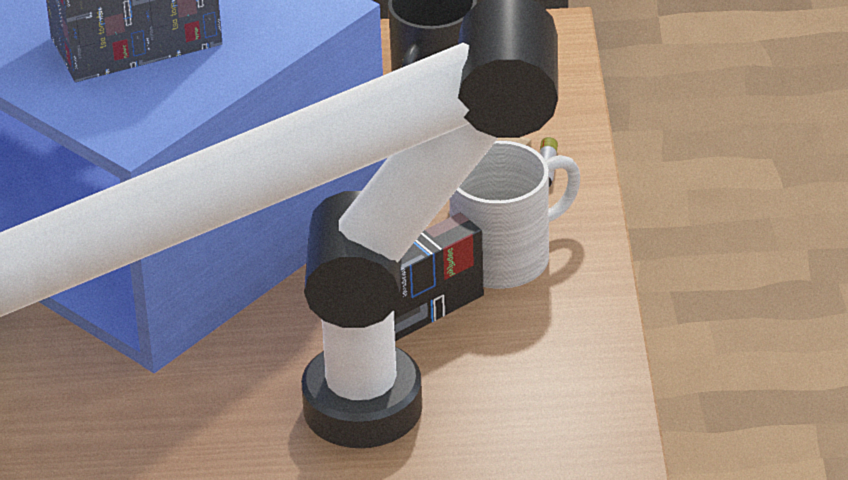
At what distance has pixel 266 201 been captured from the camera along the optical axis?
2.157 metres

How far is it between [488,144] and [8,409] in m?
0.453

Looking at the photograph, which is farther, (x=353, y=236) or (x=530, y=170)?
(x=530, y=170)

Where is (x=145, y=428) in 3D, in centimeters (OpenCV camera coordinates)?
(-20.7, 14.0, 238.2)

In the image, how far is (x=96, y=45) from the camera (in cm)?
237.3

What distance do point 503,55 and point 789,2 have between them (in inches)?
71.67

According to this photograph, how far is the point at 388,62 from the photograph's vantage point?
8.931ft

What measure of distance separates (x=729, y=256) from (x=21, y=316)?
1.241 m

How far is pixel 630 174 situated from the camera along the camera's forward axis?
365.7cm

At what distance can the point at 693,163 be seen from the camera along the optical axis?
3.669 metres

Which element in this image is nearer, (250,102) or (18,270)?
(18,270)

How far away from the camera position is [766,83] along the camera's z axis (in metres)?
3.780

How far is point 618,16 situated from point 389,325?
1630mm

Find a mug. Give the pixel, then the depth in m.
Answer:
(513, 210), 2.443 m

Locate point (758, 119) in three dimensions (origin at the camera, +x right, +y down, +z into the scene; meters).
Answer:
(0.389, -0.140, 3.728)

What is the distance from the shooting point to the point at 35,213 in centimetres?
256.0

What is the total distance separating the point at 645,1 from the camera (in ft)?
12.845
